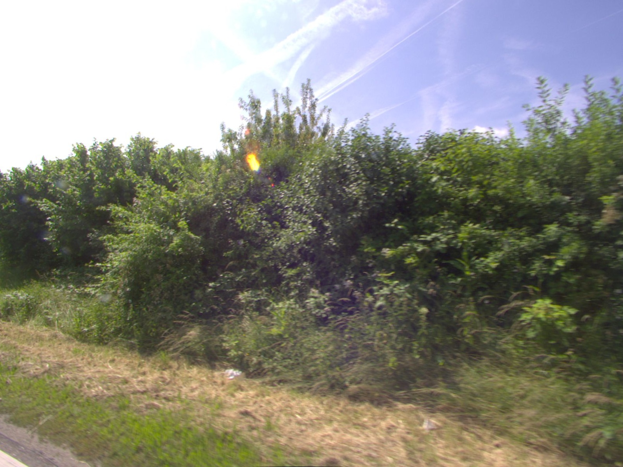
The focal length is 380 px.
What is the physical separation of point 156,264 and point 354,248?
4134mm

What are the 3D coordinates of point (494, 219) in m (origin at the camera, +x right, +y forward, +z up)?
(2.70, 5.76, 0.20)

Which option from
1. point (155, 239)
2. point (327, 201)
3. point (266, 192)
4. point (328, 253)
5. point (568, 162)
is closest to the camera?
point (568, 162)

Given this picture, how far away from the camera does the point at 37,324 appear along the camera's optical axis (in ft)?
28.7

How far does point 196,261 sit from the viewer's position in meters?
7.67

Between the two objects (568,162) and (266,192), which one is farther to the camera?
(266,192)

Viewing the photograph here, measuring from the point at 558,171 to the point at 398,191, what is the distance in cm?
215

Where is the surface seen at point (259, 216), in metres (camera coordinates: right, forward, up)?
(-1.10, 8.05, 0.35)

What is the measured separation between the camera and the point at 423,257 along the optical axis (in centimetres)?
585

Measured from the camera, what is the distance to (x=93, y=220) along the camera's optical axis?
11.8 metres

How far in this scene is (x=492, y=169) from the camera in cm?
627

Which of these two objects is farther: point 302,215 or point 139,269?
point 139,269

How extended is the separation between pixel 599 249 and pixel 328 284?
3.70 meters

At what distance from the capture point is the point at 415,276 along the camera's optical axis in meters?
5.83

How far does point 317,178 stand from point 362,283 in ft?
5.99

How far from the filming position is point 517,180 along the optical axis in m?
5.00

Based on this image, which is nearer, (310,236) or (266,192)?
(310,236)

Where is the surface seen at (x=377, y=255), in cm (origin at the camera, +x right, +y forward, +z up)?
(97, 573, -32)

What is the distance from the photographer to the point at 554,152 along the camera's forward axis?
5.16 meters

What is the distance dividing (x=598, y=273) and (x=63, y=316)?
10.3 m

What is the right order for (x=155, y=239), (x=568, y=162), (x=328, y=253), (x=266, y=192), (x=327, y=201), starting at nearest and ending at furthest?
(x=568, y=162) → (x=327, y=201) → (x=328, y=253) → (x=155, y=239) → (x=266, y=192)

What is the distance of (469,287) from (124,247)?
21.9 feet

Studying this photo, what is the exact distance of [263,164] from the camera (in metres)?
8.99
